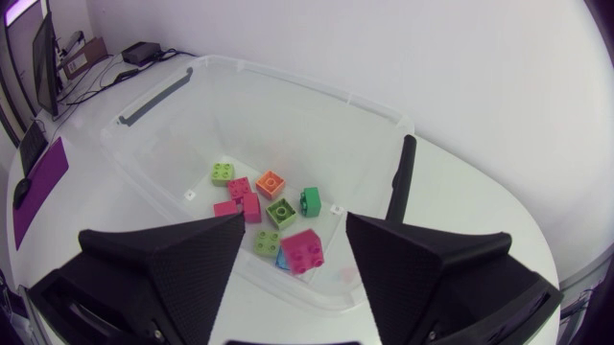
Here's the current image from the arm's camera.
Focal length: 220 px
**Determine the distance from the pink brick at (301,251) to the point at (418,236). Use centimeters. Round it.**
Around 12 centimeters.

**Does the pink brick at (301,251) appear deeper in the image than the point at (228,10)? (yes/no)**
No

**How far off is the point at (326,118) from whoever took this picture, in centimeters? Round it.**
Looks like 23 centimeters.

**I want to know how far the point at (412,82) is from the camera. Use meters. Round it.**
The depth is 0.38 meters.

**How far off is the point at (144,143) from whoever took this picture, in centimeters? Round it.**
About 22 centimeters.

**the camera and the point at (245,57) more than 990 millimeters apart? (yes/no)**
No

